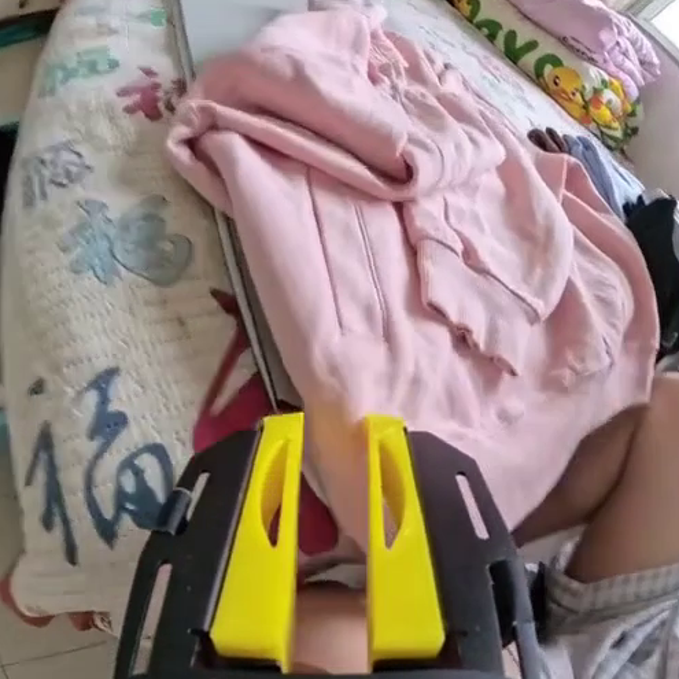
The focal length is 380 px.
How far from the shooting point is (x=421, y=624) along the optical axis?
54 millimetres

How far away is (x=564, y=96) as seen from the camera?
103.8 centimetres

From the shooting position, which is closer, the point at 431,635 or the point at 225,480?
the point at 431,635

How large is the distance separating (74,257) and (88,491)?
0.141m

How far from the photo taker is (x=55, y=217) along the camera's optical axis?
21.4 cm

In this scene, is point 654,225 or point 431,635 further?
point 654,225

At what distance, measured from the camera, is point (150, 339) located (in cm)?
19.7

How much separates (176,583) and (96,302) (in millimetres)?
186

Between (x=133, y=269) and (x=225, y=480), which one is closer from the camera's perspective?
(x=225, y=480)

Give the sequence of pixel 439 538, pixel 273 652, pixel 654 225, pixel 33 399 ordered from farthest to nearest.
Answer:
1. pixel 654 225
2. pixel 33 399
3. pixel 439 538
4. pixel 273 652

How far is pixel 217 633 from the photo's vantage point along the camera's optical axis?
2.04 inches

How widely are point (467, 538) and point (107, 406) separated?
0.582 feet

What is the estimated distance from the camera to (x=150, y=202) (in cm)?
23.9

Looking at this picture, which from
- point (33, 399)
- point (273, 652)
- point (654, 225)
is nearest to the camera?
point (273, 652)

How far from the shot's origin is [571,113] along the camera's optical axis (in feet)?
3.522

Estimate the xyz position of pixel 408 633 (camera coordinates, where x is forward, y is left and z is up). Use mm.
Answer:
(53, -12, -50)

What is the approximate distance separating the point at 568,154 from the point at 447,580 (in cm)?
68.6

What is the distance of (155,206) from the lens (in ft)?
0.784

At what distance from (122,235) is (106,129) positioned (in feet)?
0.419

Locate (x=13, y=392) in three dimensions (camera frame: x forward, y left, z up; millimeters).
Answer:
(181, 198, -23)

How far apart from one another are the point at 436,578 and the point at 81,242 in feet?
0.847

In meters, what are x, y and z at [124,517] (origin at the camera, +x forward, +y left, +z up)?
(0.154, 0.105, -0.082)

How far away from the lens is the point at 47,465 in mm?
158
